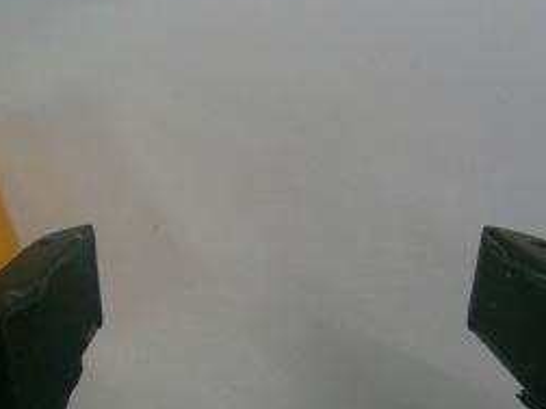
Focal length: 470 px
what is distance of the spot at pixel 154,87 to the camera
approx. 20 centimeters
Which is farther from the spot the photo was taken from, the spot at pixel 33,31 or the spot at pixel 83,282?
the spot at pixel 33,31
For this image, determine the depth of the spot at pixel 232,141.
approx. 18 centimeters
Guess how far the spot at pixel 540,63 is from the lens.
approx. 20 centimeters
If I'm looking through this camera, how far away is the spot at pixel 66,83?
approx. 20 centimeters
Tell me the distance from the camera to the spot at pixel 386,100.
approx. 19 centimeters
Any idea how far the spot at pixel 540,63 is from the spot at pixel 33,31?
approx. 22 centimeters
